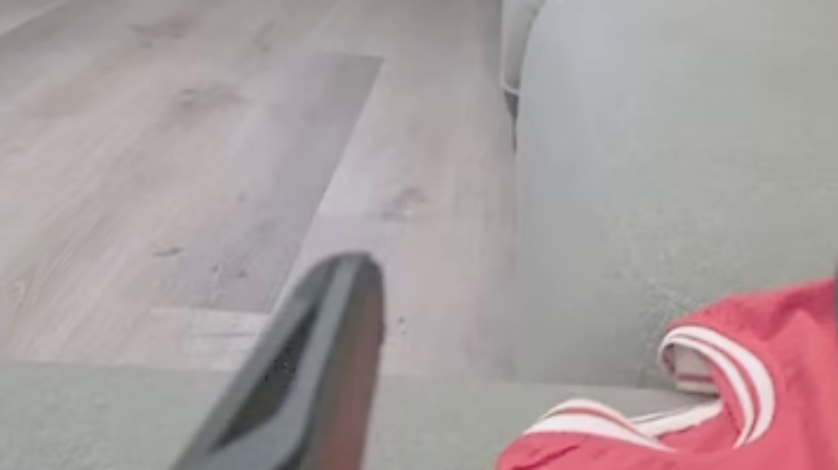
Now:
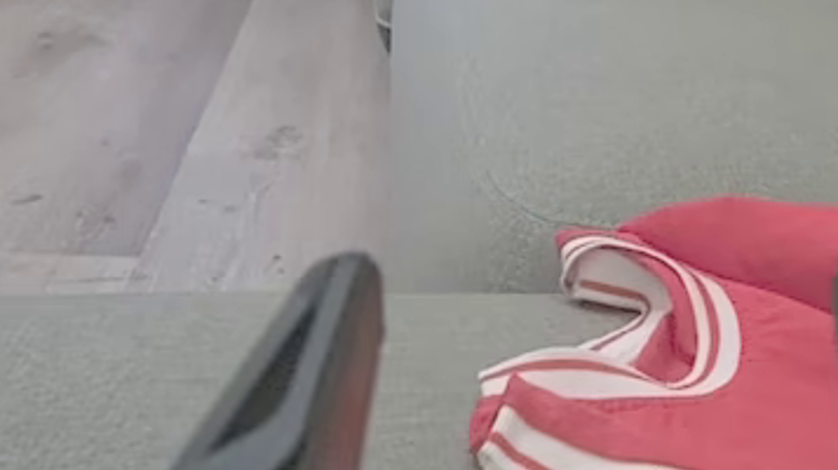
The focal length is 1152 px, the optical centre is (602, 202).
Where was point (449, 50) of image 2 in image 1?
[585, 128]
